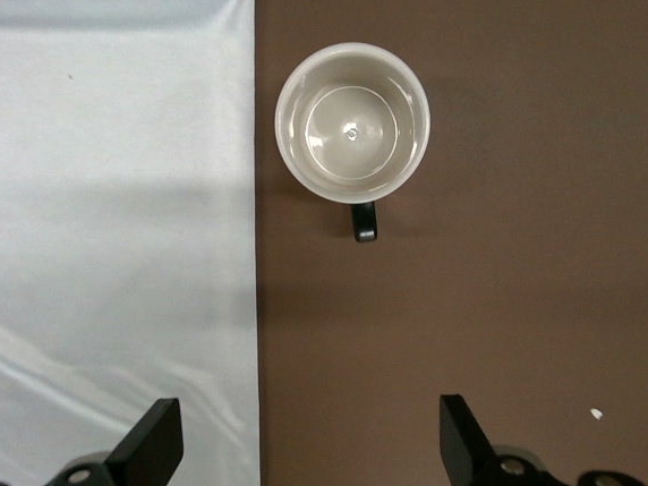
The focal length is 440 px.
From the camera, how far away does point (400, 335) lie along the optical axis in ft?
1.122

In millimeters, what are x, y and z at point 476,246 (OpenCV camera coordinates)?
(117, 3, 331)

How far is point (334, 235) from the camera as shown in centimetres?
33.1

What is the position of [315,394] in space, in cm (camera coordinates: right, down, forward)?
(-0.7, 12.1, 35.0)

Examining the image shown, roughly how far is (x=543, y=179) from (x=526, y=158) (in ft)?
0.069

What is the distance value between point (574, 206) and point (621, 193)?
1.44 inches

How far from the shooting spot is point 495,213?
32.7 cm

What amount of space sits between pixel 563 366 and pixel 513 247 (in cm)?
10.6

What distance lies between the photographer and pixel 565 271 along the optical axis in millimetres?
332

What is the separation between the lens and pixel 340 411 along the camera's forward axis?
35.1cm

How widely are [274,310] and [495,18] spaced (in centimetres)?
26.9

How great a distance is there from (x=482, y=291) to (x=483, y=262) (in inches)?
0.91

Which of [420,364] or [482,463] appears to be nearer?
[482,463]

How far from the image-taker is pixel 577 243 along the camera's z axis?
1.078 ft

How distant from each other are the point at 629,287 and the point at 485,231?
124mm

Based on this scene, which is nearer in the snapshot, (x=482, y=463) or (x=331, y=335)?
(x=482, y=463)

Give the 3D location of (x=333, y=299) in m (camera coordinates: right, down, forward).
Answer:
(0.008, 0.044, 0.339)

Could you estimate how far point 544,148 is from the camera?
32.0 centimetres

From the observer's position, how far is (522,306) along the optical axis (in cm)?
33.6

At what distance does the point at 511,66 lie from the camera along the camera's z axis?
311 millimetres

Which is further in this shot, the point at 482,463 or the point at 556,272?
the point at 556,272
